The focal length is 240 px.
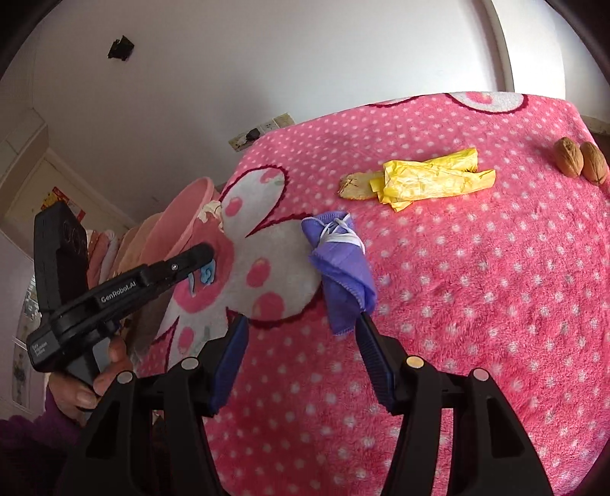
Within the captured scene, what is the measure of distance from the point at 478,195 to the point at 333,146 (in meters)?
0.185

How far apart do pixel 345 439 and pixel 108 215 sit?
3.533m

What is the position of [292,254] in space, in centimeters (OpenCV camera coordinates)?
(-1.0, -0.4, 21.2)

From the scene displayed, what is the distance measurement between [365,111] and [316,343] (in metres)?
0.280

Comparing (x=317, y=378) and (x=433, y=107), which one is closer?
(x=317, y=378)

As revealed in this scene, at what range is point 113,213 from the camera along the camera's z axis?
94.15 inches

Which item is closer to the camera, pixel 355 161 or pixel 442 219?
pixel 442 219

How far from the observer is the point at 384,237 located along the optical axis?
17.0 cm

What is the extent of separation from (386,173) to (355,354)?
12.1cm

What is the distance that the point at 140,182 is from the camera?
5.788 ft

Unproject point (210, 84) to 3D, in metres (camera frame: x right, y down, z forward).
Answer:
(-0.449, -0.846, 0.842)

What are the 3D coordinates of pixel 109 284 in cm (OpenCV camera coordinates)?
(-11.4, 1.5, 10.4)

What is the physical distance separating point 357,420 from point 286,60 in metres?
1.076

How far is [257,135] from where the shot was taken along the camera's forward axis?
3.496 ft

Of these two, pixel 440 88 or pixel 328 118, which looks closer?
pixel 328 118

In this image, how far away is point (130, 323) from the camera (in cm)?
41.0

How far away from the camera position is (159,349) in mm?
240

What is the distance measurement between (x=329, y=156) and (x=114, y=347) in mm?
290

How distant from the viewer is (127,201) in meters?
2.172

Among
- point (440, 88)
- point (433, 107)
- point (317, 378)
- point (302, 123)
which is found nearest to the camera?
point (317, 378)

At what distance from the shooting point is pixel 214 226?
0.204 m

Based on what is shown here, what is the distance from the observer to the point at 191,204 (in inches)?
17.78

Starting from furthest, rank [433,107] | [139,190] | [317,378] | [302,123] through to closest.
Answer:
[139,190], [302,123], [433,107], [317,378]
